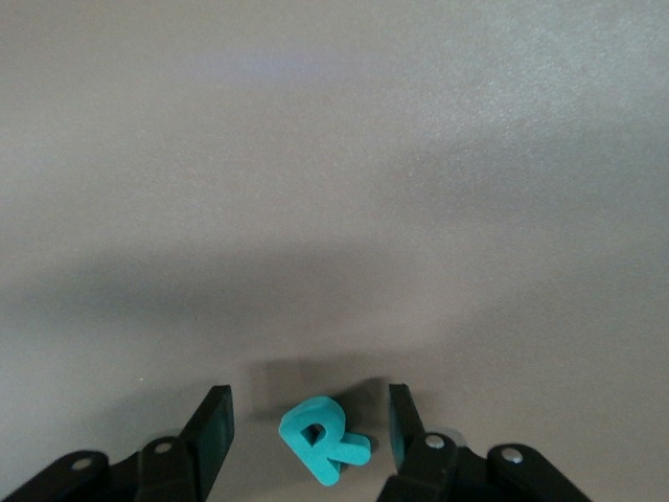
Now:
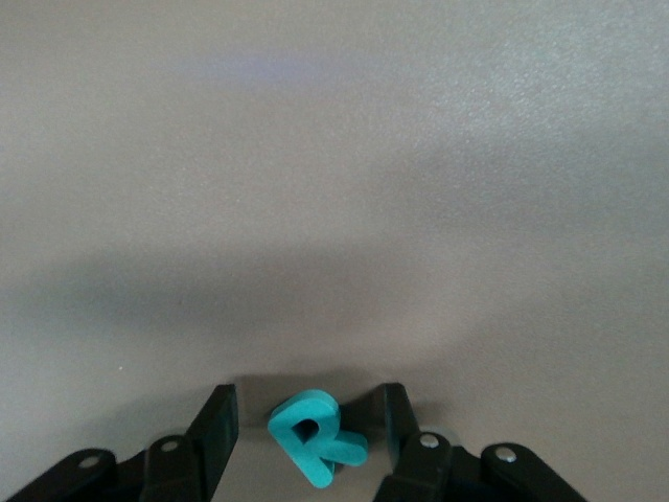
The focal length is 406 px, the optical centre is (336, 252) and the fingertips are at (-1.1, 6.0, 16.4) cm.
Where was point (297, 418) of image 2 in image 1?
[305, 423]
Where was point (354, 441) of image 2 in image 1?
[358, 443]
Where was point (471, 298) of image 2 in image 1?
[466, 289]
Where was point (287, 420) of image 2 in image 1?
[296, 425]
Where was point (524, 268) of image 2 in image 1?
[517, 257]
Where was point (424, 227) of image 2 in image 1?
[422, 220]
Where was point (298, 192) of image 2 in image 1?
[298, 191]
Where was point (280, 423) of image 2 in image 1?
[289, 426]
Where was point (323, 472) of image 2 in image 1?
[330, 471]
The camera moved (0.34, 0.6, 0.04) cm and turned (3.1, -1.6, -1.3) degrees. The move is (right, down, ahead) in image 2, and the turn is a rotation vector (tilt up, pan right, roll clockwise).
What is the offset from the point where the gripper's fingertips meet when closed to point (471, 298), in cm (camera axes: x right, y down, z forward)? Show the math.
Match in image 1: (466, 289)
Lens distortion: small
With the camera's turn undone = (466, 289) rotated by (-3.1, 1.6, 1.3) degrees = (478, 315)
Shift in y = 315 - 298 = 17 px
Pixels from centre = 315 - 252 = 63 px
Depth = (focal length * move down - pixels from centre * move ahead) / shift = (406 * 0.6 - 63 * 0.04) / 17 = (243.6 - 2.52) / 17 = 241.08 / 17 = 14.2 cm
Right of the camera = (x - centre x) * depth / focal length = (471 - 336) * 14.2 / 406 = 4.7 cm
Down from the camera = (y - centre y) * depth / focal length = (298 - 252) * 14.2 / 406 = 1.6 cm
Offset = (right, down, depth) - fingertips = (4.7, 1.6, 14.2) - (-1.1, 6.0, 16.4) = (5.8, -4.4, -2.2) cm
If I closed now, would that point be between the fingertips? no
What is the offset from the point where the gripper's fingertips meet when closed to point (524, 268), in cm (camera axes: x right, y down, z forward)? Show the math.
Match in image 1: (517, 257)
Lens distortion: small
With the camera's turn undone = (517, 257) rotated by (-3.1, 1.6, 1.3) degrees = (531, 284)
Shift in y = 284 - 268 = 16 px
Pixels from centre = 284 - 252 = 32 px
Depth = (focal length * move down - pixels from centre * move ahead) / shift = (406 * 0.6 - 32 * 0.04) / 16 = (243.6 - 1.28) / 16 = 242.32 / 16 = 15.1 cm
Right of the camera = (x - centre x) * depth / focal length = (524 - 336) * 15.1 / 406 = 7.0 cm
Down from the camera = (y - centre y) * depth / focal length = (268 - 252) * 15.1 / 406 = 0.6 cm
Offset = (right, down, depth) - fingertips = (7.0, 0.6, 15.1) - (-1.1, 6.0, 16.4) = (8.1, -5.4, -1.3) cm
If I closed now, would that point be between the fingertips? no
